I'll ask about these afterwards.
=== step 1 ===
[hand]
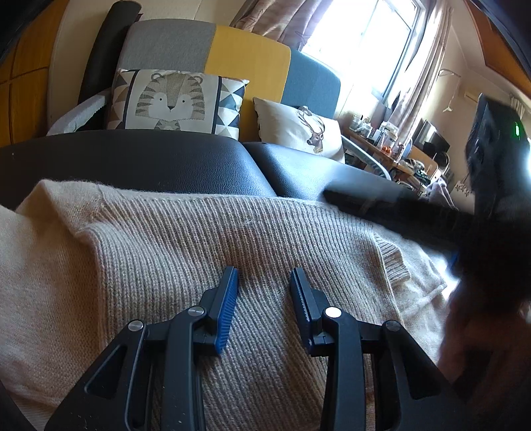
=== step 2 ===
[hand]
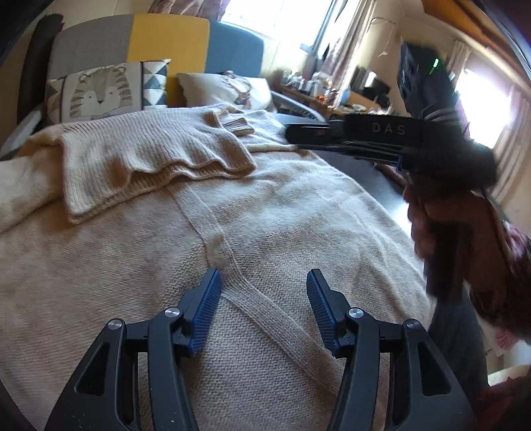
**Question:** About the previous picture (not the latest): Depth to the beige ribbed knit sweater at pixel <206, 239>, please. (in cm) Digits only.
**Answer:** 13

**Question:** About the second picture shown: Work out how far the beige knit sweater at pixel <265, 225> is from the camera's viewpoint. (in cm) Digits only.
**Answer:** 16

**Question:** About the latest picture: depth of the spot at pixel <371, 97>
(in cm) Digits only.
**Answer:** 201

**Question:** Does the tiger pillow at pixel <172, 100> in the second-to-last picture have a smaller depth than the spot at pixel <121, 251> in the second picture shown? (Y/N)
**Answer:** N

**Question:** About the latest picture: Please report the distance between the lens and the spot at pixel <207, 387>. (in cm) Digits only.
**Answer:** 7

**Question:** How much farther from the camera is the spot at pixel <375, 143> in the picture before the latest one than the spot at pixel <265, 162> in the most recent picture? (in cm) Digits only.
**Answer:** 99

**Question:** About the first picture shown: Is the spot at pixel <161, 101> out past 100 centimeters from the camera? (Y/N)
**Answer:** N

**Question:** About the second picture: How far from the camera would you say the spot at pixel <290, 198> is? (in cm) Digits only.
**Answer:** 20

